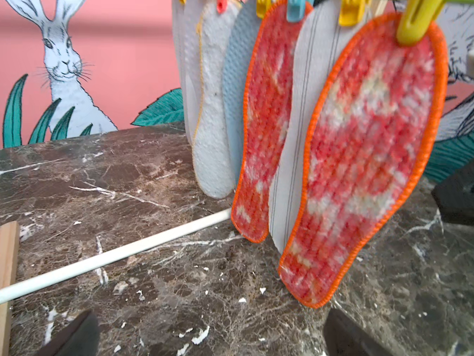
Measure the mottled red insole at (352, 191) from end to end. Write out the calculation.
True span ~ 21.1 cm
Edge pixels: (315, 307), (400, 46)
Span in the image = sqrt((400 - 315)**2 + (307 - 46)**2) = 274 px
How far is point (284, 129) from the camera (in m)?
0.220
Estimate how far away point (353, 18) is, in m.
0.150
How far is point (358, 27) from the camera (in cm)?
15.0
